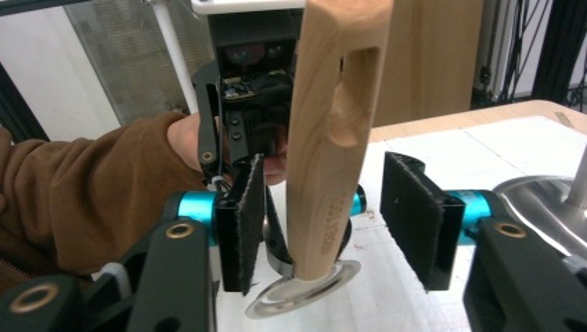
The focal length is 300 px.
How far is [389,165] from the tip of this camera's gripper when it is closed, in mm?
36

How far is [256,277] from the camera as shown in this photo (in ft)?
1.000

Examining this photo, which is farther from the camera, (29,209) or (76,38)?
(76,38)

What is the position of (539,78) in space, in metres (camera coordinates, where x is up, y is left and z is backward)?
(0.342, -0.960, -1.165)

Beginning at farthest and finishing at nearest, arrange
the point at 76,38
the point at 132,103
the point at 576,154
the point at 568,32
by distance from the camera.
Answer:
the point at 132,103
the point at 76,38
the point at 568,32
the point at 576,154

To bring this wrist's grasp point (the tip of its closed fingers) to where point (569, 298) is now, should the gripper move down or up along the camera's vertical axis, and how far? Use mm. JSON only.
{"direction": "down", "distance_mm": 17}

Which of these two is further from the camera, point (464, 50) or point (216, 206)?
point (464, 50)

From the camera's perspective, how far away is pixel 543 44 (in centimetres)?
112.2

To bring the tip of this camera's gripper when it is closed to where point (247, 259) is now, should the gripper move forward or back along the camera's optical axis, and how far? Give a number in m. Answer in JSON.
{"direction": "back", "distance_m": 0.027}

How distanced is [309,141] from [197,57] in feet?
8.813

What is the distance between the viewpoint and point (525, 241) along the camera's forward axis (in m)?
0.069

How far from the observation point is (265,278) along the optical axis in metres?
0.302

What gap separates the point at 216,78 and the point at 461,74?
192.9cm

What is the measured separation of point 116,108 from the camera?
2.499m

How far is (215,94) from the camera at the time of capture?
184 millimetres

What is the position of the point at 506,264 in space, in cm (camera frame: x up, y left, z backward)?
(-2.1, -4.4, -6.2)

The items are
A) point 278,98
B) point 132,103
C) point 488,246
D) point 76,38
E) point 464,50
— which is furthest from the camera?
point 132,103

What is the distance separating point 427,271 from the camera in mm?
89

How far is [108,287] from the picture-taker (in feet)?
0.221

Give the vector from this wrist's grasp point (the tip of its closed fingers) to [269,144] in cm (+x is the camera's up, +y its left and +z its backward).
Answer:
(2.1, 2.5, -9.7)

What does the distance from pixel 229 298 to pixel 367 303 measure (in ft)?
0.421

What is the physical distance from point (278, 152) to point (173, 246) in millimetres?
149

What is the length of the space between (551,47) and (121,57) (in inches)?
103.28

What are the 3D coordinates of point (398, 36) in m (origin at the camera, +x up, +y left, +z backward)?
(0.696, -0.565, -1.616)

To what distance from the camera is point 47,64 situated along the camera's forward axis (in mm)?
2180
